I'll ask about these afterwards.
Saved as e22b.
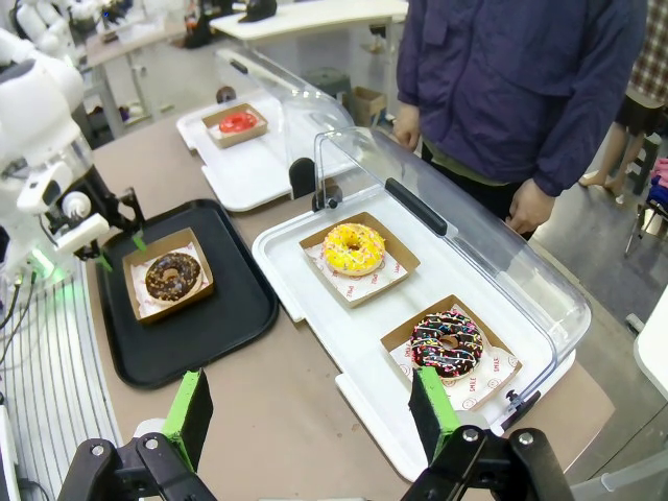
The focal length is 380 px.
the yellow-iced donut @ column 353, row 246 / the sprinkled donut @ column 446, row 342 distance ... 212 millimetres
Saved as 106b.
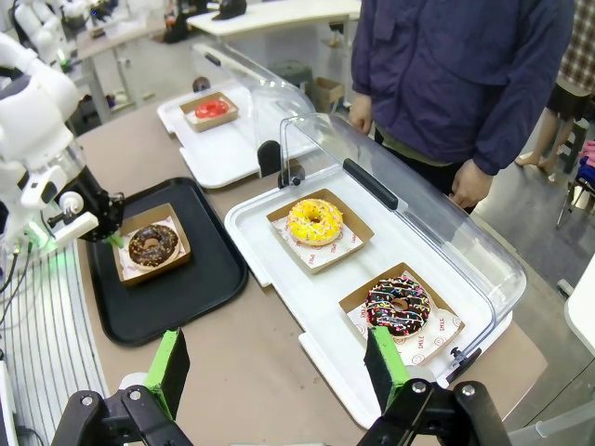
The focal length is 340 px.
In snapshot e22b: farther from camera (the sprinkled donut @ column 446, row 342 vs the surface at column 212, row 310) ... the surface at column 212, row 310
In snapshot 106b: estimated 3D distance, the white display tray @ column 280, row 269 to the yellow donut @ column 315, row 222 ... 102 millimetres
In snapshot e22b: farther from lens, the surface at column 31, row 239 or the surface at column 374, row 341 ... the surface at column 31, row 239
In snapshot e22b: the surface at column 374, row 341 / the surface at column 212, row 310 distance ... 252 millimetres
